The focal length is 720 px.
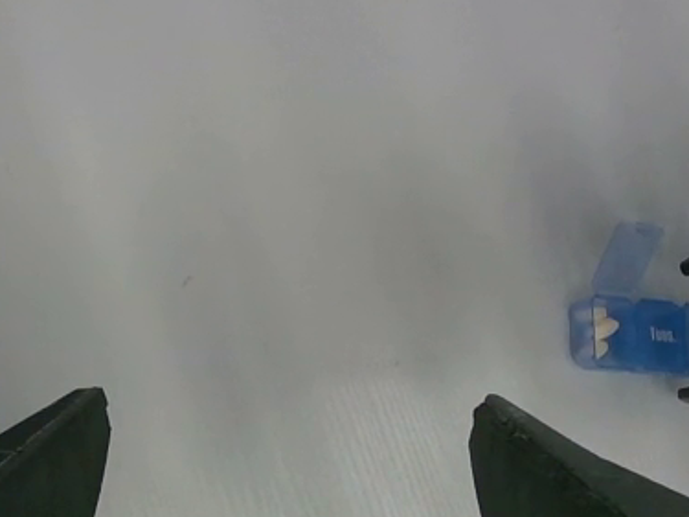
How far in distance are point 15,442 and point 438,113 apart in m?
0.341

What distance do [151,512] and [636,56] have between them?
39.1 centimetres

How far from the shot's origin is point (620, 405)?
1.311ft

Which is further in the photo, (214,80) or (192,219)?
(214,80)

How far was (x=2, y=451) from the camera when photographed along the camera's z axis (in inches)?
3.98

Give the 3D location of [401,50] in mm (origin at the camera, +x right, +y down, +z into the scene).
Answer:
(31, -115, 415)

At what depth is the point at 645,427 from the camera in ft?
1.317

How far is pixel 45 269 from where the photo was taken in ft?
1.052

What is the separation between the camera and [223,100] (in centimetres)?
37.2

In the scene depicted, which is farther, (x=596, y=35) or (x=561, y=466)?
(x=596, y=35)

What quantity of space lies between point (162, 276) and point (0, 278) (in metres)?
0.073

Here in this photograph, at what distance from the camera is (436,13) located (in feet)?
1.412

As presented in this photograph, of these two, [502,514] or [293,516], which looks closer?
[502,514]

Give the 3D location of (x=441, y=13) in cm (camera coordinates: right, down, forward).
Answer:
(5.5, -13.9, 43.1)

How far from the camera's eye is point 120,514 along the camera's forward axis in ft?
0.992

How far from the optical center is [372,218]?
381 millimetres

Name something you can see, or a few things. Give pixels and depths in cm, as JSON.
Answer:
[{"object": "box", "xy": [647, 333], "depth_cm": 39.1}]

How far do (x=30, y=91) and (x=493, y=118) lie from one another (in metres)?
0.249
